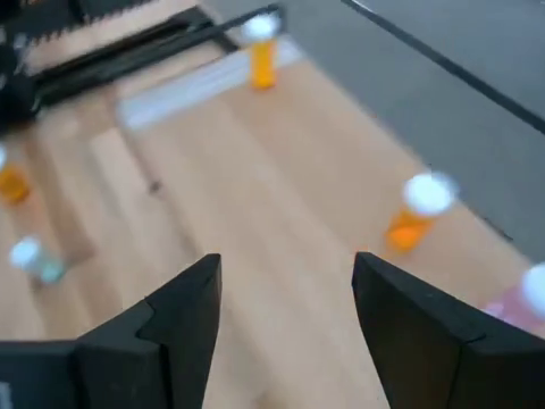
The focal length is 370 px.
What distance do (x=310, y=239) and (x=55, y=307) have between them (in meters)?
0.31

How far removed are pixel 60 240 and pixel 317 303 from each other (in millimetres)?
347

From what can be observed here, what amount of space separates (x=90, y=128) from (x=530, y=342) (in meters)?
0.58

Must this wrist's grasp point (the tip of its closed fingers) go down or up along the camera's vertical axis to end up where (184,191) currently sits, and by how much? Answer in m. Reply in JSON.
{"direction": "up", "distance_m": 0.030}

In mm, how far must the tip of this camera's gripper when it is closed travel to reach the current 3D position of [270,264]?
152

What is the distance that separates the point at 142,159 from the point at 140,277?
174 mm

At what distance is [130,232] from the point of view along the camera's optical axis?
44.0cm

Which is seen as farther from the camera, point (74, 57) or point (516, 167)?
point (516, 167)

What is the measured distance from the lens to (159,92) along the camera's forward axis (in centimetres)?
35.6

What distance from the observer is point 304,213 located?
0.923 feet

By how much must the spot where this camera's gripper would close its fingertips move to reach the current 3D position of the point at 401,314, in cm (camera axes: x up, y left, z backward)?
(-0.4, -2.1, 3.3)

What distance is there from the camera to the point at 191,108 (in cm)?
34.4

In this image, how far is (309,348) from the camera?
229 mm

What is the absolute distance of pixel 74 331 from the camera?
377mm

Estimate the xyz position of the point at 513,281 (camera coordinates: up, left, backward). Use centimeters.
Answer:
(-5.1, -16.0, -24.9)

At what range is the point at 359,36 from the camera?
1.98m

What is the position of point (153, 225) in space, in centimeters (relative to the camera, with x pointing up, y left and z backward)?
(-2.6, 14.6, -44.5)

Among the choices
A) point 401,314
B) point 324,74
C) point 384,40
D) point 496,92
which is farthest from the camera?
point 384,40

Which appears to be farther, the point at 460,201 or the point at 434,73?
the point at 434,73

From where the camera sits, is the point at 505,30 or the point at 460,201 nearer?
the point at 460,201

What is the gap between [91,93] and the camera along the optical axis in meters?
0.58

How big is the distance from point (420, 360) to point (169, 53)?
0.65 metres

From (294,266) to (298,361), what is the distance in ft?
0.21

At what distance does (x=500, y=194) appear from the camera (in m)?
1.41

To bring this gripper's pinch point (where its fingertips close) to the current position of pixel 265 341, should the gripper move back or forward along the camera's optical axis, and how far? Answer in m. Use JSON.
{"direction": "forward", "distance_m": 0.122}

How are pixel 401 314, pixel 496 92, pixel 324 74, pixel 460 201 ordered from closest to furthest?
1. pixel 401 314
2. pixel 460 201
3. pixel 324 74
4. pixel 496 92

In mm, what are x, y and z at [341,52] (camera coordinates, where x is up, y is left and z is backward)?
(783, -353, -1912)
